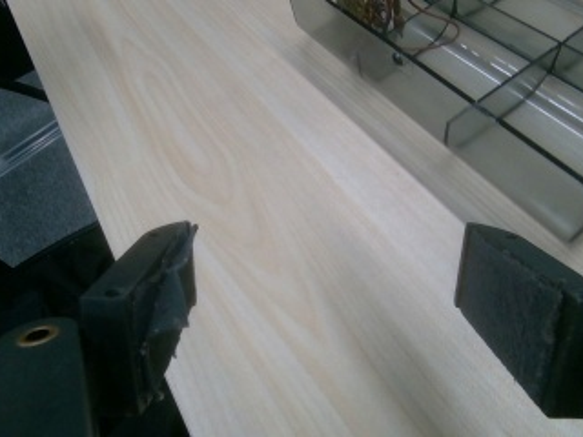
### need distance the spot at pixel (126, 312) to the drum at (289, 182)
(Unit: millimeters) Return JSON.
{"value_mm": null}

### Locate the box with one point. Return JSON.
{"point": [531, 119]}

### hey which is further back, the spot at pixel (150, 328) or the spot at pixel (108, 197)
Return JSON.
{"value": "spot at pixel (108, 197)"}

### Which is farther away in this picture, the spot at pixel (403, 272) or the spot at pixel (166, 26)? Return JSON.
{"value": "spot at pixel (166, 26)"}

